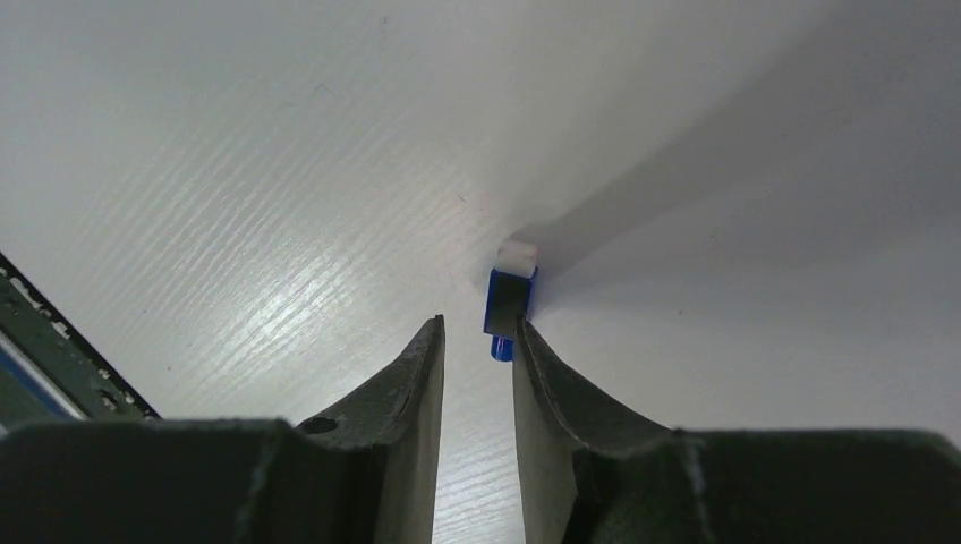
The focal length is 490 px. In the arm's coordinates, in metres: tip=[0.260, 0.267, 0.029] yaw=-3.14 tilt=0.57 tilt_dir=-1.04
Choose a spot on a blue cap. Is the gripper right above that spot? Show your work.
Blue cap: pixel (499, 356)
Spot straight below the gripper: (485, 318)
Error right in the image ≈ 0.003 m
Error up in the image ≈ -0.016 m
Image right, in the arm's axes = (cos(yaw), sin(yaw)) = (cos(-3.14), sin(-3.14)) = (-1.000, -0.002)
Image up, in the arm's axes = (-sin(yaw), cos(yaw)) = (0.002, -1.000)
Move = error right × image right + error up × image up = 0.003 × (-1.000, -0.002) + (-0.016) × (0.002, -1.000) = (-0.003, 0.016) m
Target = tip + move = (0.260, 0.267) + (-0.003, 0.016) = (0.257, 0.283) m
Distance to move = √((-0.003)² + 0.016²) = 0.016 m
Lined up (within 0.02 m)? 0.016 < 0.02, so yes
